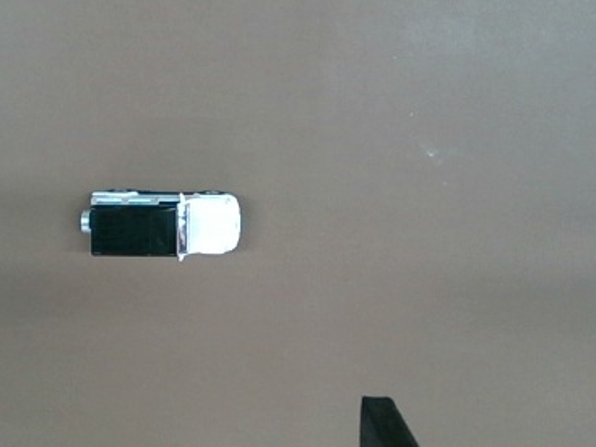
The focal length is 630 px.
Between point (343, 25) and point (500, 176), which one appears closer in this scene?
point (343, 25)

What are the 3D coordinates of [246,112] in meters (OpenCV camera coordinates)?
(-0.045, -0.095, 0.537)

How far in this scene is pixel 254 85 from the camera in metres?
0.532

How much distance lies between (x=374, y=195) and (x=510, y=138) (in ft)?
0.419

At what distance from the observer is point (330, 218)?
0.567 meters

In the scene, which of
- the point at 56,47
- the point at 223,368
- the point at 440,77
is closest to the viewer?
the point at 56,47

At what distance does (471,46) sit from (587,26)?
0.325 feet

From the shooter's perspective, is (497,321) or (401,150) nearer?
(401,150)

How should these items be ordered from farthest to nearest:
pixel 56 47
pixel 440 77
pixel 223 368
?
1. pixel 223 368
2. pixel 440 77
3. pixel 56 47

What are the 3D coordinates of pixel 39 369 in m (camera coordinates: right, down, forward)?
(-0.238, 0.135, 0.565)

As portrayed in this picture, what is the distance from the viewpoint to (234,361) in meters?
0.587

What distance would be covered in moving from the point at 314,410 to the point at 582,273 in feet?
0.895

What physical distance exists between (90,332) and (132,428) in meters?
0.101

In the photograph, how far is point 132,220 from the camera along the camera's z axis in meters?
0.504

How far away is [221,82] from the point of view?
0.528 metres

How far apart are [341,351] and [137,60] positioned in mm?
319

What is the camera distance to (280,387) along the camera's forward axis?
1.960 ft

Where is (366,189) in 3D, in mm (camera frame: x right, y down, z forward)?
(58, -31, 565)

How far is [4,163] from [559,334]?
52.4 cm

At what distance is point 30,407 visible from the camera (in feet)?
1.877

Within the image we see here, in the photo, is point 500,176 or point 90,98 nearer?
point 90,98

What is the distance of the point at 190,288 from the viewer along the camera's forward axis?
1.859 ft

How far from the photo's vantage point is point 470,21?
0.542m
